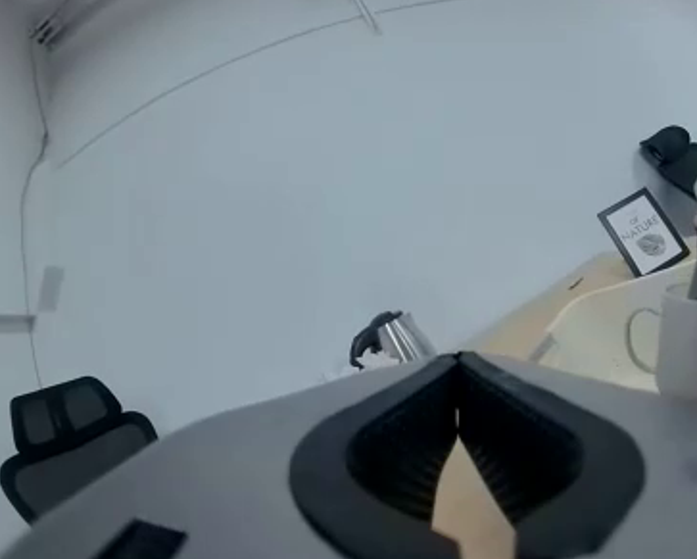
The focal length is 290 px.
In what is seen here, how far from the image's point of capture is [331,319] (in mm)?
930

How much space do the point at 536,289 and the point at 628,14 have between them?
186.5 cm

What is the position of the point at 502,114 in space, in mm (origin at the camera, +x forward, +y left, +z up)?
(847, -543, 608)

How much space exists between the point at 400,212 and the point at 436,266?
20.9 centimetres

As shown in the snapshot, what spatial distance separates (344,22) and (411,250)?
0.98 metres

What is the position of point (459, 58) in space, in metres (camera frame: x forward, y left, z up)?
(0.866, -0.388, 0.864)

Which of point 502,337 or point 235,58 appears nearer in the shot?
point 502,337

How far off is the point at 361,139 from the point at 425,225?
1.211 ft

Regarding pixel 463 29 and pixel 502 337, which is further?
pixel 463 29

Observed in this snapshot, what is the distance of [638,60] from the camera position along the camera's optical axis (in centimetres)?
71.8

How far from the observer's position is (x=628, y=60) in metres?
0.73

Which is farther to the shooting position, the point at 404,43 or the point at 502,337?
the point at 404,43

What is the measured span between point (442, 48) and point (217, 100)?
905mm

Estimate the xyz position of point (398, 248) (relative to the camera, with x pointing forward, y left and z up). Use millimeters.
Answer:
(904, -153, 94)

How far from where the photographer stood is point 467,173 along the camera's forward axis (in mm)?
870

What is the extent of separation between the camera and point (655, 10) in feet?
2.13

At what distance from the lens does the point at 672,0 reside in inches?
23.42

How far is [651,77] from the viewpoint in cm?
70.9

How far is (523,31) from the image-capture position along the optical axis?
821 millimetres

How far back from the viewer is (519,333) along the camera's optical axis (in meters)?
0.64

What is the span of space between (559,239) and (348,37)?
114.5cm
